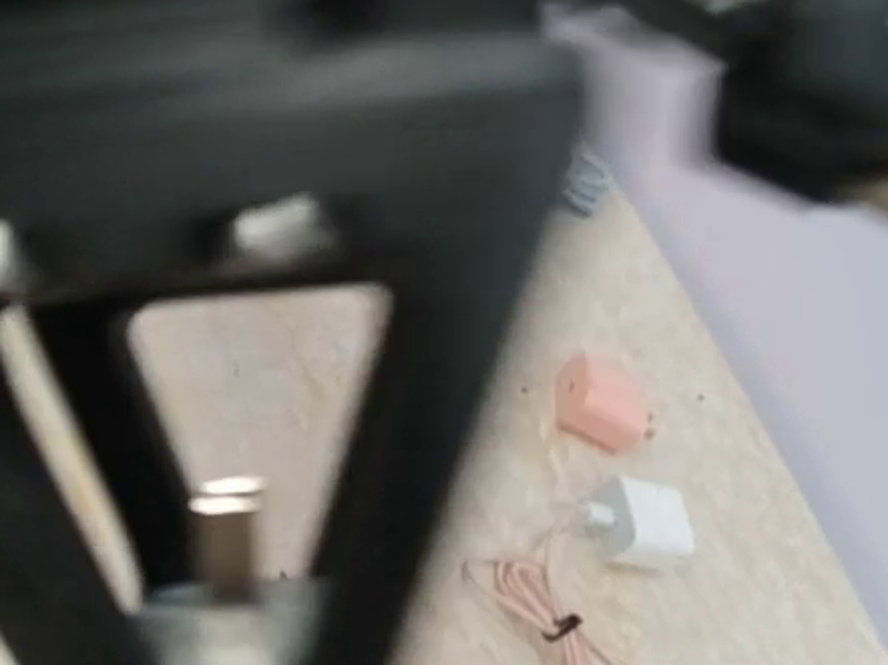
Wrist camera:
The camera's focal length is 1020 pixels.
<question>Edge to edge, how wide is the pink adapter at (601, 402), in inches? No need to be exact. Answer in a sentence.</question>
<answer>The pink adapter at (601, 402) has a width of 2 inches.</answer>
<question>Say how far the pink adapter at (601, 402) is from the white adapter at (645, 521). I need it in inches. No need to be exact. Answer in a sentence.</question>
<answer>The straight-line distance between the pink adapter at (601, 402) and the white adapter at (645, 521) is 3 inches.</answer>
